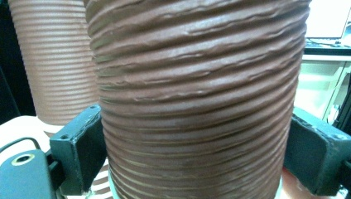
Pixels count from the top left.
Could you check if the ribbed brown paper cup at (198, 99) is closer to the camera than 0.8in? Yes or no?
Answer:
no
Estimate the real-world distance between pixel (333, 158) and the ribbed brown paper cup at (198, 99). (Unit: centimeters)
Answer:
The distance is about 5.9cm.
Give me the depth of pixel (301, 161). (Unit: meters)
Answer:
0.075m from the camera.
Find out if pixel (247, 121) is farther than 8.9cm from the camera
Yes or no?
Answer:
no
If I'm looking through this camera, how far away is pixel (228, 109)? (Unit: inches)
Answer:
1.9in or so.
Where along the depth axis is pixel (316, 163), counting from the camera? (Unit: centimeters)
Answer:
It's 6.8cm away.
